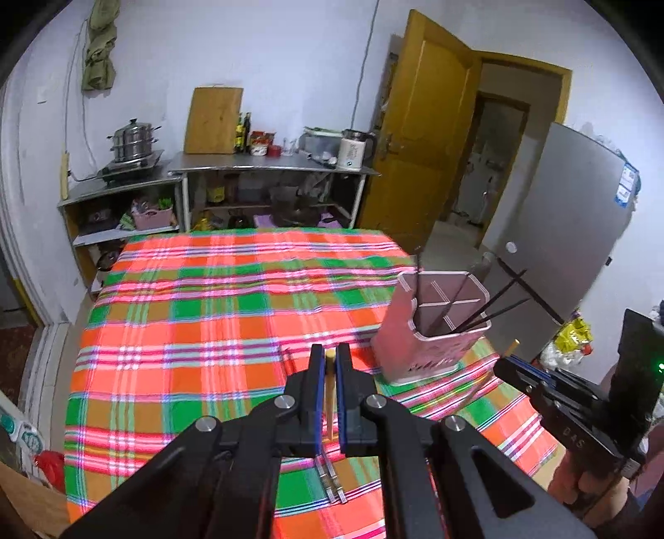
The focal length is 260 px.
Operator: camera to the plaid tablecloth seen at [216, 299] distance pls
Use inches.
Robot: 16.0
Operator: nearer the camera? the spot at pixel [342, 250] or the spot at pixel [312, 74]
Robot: spot at pixel [342, 250]
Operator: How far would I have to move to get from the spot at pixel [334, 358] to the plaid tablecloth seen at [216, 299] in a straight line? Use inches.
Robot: 13.7
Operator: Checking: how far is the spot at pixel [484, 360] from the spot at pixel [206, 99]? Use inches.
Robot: 67.5
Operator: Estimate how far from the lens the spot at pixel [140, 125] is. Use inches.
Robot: 32.1
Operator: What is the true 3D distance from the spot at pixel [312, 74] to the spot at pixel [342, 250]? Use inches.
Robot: 55.2
